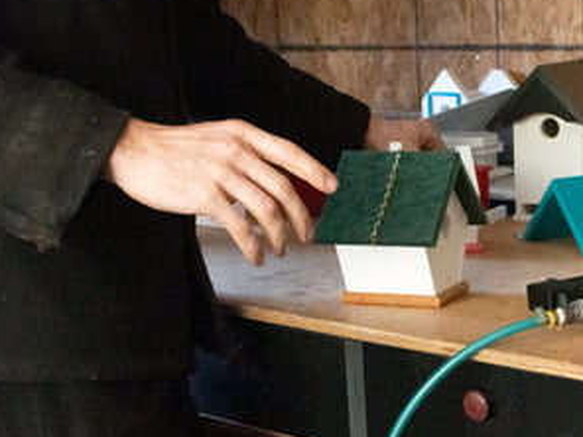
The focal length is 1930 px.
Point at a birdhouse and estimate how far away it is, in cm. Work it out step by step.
Position in the image: (400, 227)
Edges: (398, 304), (402, 152)
Span in pixels = sqrt((402 - 398)**2 + (304 - 152)**2) = 152 px
Physical span ~ 16.1 cm
Depth = focal length * physical span / span in pixels = 1930 * 16.1 / 152 = 204.4 cm
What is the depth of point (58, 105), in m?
1.761
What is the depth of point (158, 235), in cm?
194.1
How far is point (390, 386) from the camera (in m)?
2.052
